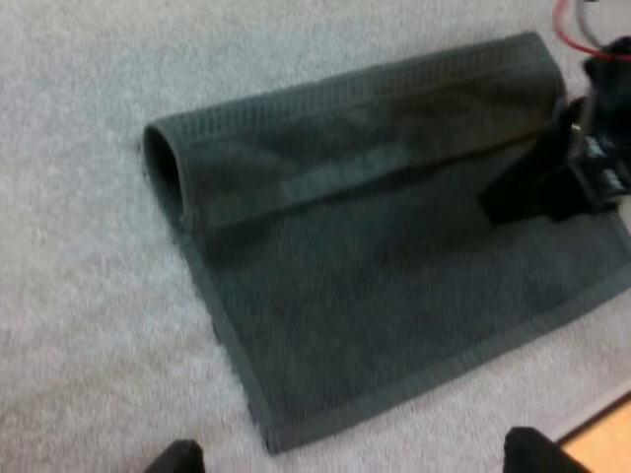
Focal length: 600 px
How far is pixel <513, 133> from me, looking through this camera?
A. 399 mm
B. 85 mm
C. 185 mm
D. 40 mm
A
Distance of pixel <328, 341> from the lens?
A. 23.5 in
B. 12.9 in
B
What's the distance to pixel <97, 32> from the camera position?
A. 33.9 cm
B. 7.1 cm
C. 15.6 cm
A
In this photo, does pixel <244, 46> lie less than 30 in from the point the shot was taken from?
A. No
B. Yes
B
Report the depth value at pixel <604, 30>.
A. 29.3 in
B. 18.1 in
B
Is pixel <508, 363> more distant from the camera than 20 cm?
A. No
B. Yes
B
